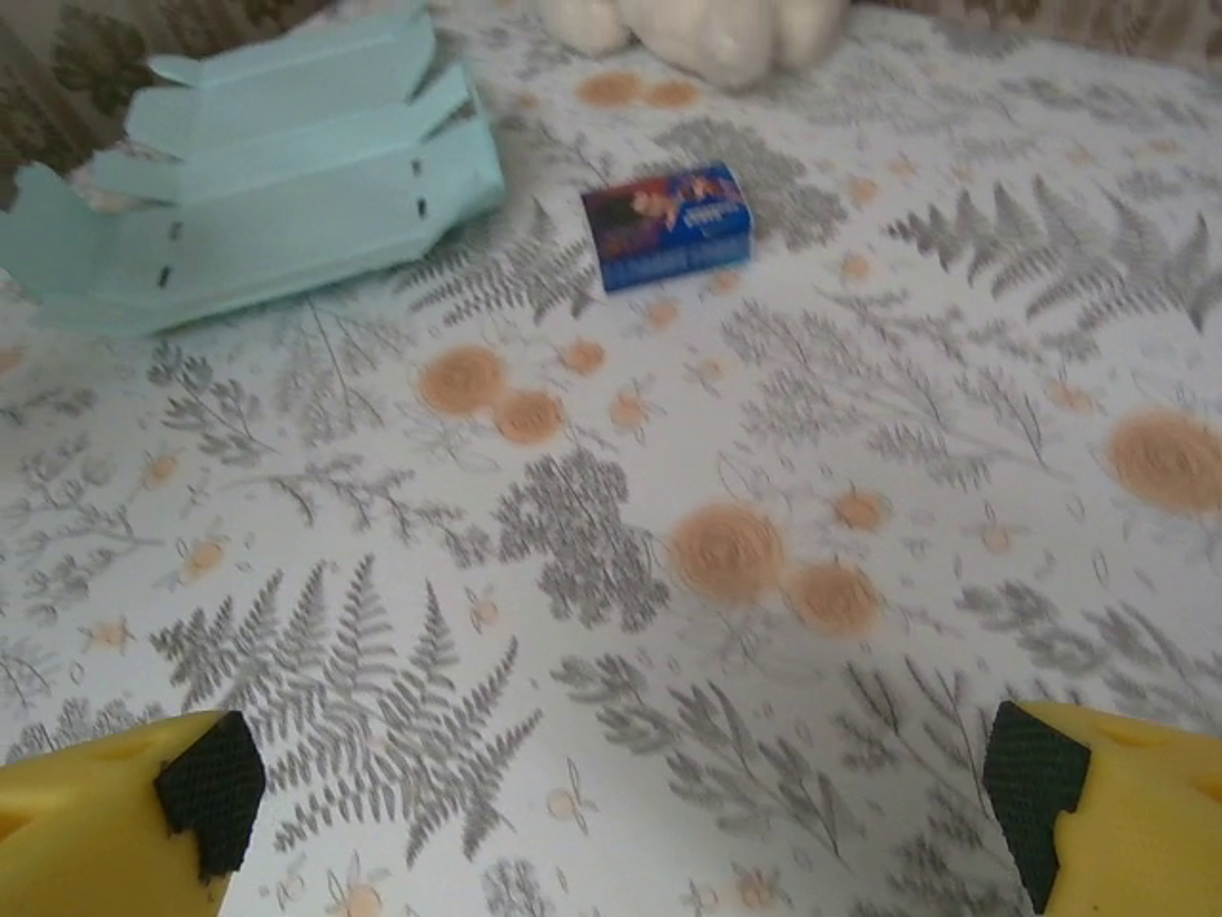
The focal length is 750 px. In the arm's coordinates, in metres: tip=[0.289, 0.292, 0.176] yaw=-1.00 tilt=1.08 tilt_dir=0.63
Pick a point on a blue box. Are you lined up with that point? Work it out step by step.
Blue box: pixel (669, 226)
Going straight down, the gripper lands at: (685, 892)
Gap right in the picture ~ 0.012 m, ignoring height (the point only appears left of the landing spot because of the viewpoint)
Gap up in the picture ~ 0.262 m
Picture right, in the arm's axes = (cos(yaw), sin(yaw)) = (cos(-1.00), sin(-1.00)) = (0.540, -0.841)
Picture up, in the arm's axes = (-sin(yaw), cos(yaw)) = (0.841, 0.540)
Move = gap right * picture right + gap up * picture up = 0.012 * (0.540, -0.841) + 0.262 * (0.841, 0.540) = (0.227, 0.131) m
Target = tip + move = (0.289, 0.292) + (0.227, 0.131) = (0.516, 0.423) m
Distance to move = sqrt(0.227**2 + 0.131**2) = 0.262 m
Lined up (within 0.02 m)? 0.262 >= 0.02, so no
